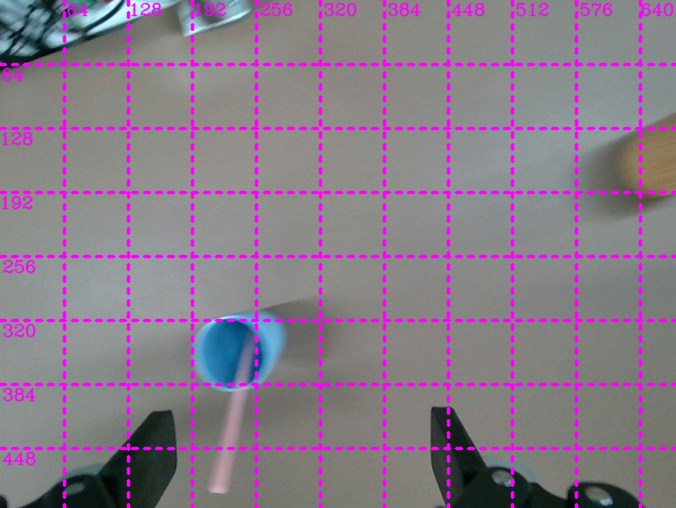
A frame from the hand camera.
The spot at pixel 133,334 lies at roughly 560 mm from the camera.
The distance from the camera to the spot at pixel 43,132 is 569 mm.
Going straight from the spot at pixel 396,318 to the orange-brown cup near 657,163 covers 308 mm.
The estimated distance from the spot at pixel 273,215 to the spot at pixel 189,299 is 153 mm.
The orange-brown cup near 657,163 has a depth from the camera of 427 mm.
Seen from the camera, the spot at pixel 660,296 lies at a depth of 478 mm.
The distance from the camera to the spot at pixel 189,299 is 549 mm.
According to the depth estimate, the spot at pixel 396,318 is 516 mm from the camera.
